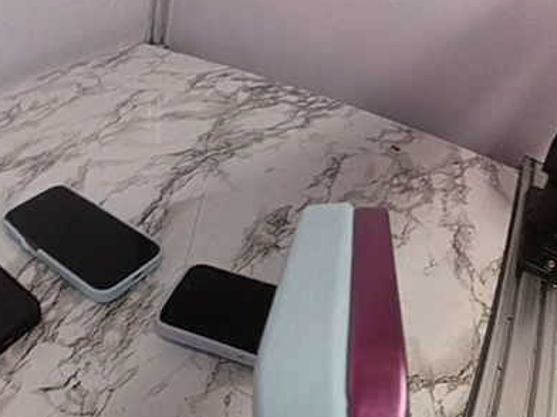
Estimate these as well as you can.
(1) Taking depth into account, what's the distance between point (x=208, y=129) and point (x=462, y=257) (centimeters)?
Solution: 33.4 centimetres
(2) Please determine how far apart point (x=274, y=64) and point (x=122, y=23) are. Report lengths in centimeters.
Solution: 30.2 centimetres
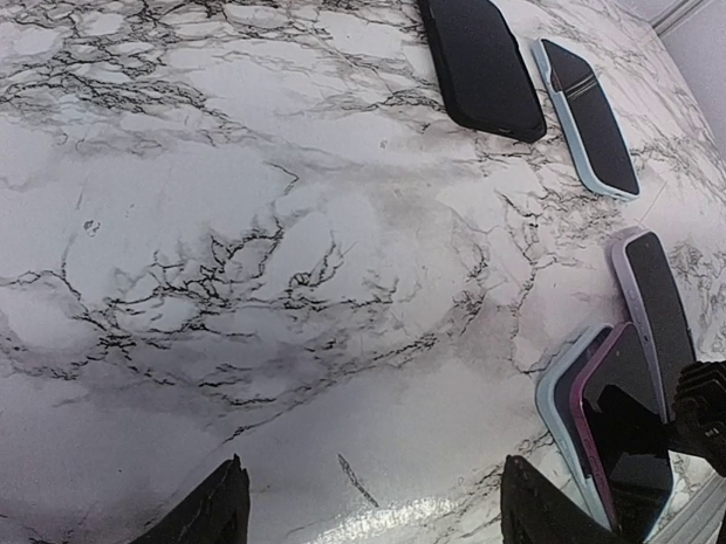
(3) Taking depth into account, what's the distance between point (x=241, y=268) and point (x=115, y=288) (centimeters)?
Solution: 5.3 centimetres
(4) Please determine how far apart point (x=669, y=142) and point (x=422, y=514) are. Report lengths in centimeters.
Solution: 46.7 centimetres
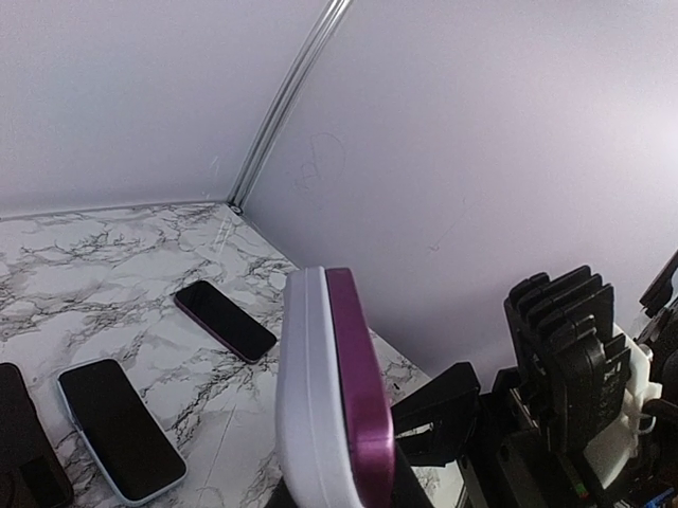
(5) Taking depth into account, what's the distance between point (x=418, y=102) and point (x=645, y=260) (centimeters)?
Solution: 50.9 centimetres
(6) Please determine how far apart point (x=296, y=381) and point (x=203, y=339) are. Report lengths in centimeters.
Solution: 41.1 centimetres
